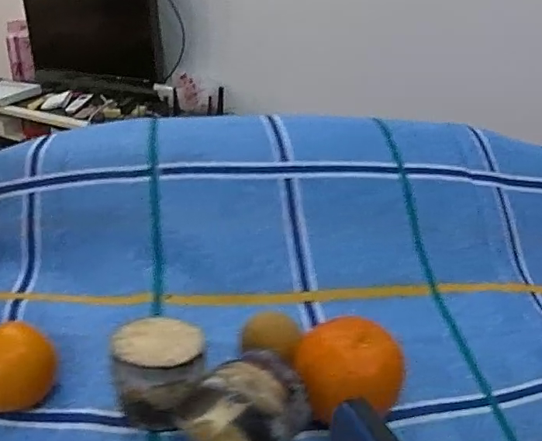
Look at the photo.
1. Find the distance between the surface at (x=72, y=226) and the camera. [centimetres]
26.0 centimeters
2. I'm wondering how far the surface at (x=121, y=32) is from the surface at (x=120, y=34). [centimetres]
1.0 centimeters
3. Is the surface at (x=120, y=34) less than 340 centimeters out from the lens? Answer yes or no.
yes
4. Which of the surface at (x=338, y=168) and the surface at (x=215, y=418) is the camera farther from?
the surface at (x=338, y=168)
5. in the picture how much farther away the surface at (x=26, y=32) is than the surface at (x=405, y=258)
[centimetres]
166.4 centimeters
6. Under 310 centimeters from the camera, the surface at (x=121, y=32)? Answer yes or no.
yes
